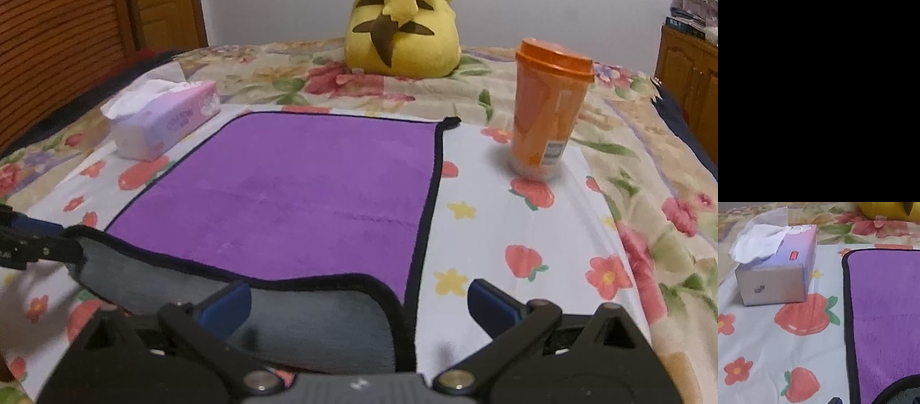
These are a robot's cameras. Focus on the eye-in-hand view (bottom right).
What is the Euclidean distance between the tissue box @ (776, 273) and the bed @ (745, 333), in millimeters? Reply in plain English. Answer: The direct distance between the tissue box @ (776, 273) and the bed @ (745, 333) works out to 79 millimeters.
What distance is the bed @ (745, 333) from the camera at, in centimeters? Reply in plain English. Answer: The bed @ (745, 333) has a depth from the camera of 27.1 centimeters.
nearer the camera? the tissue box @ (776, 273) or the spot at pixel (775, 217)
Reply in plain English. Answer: Between the tissue box @ (776, 273) and the spot at pixel (775, 217), the one that comes first in depth is the tissue box @ (776, 273).
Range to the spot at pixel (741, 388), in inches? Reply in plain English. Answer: From the lens, the spot at pixel (741, 388) is about 8.2 inches away.
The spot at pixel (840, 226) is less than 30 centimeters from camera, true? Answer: No.
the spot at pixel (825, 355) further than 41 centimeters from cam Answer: No.
